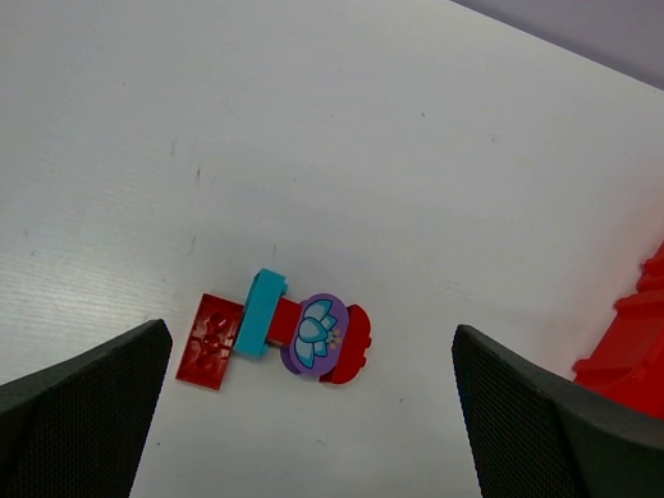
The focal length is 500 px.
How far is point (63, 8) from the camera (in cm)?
39.4
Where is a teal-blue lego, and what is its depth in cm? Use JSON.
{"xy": [269, 287], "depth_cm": 37.1}
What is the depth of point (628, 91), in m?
0.588
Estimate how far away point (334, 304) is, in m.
0.385
